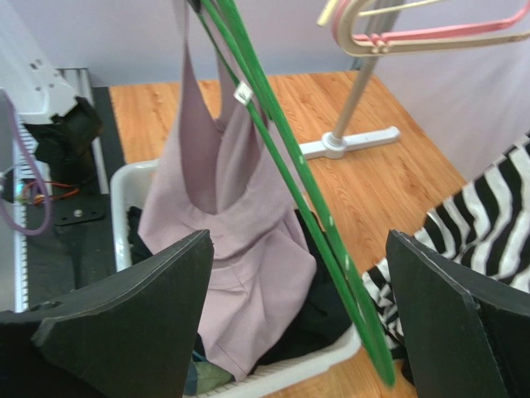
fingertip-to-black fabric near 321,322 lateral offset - right 0.026 m
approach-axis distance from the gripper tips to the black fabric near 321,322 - 0.085 m
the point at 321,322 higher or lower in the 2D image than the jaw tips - lower
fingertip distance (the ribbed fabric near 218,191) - 0.293 m
